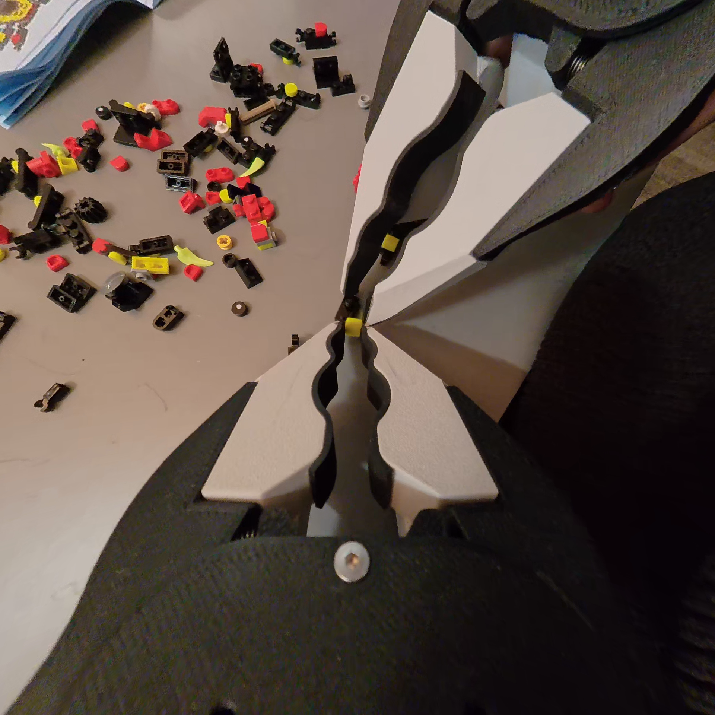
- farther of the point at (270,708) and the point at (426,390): point at (426,390)
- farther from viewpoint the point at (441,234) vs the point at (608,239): point at (608,239)
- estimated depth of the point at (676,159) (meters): 1.102
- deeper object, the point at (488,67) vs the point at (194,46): point at (194,46)
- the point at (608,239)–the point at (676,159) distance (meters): 1.528
